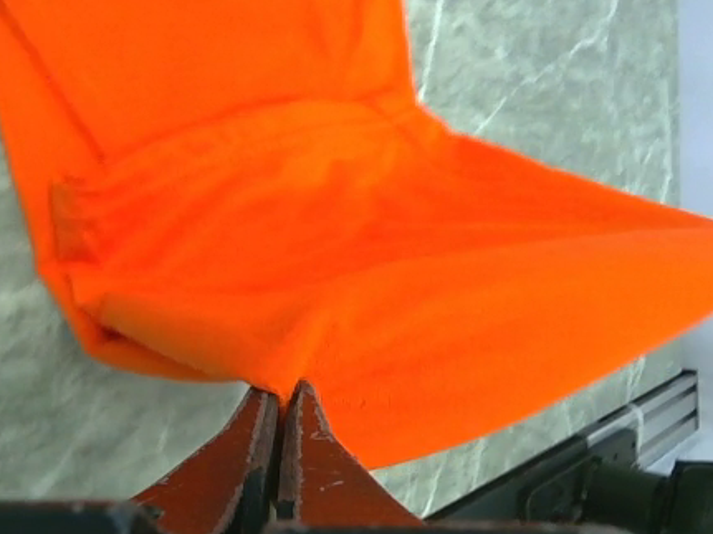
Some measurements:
What's the depth to the point at x=594, y=48?
1) 5.4 inches
2) 11.0 inches
3) 22.4 inches
4) 2.6 inches
-> 3)
What's the depth to the point at x=555, y=40?
1) 10.1 inches
2) 5.0 inches
3) 20.4 inches
-> 3)
What's the depth to the point at x=134, y=202?
1) 39.5 inches
2) 19.8 inches
3) 79.1 inches
4) 9.9 inches
-> 4)
What's the depth to the point at x=318, y=240?
1) 11.7 inches
2) 6.3 inches
-> 1)
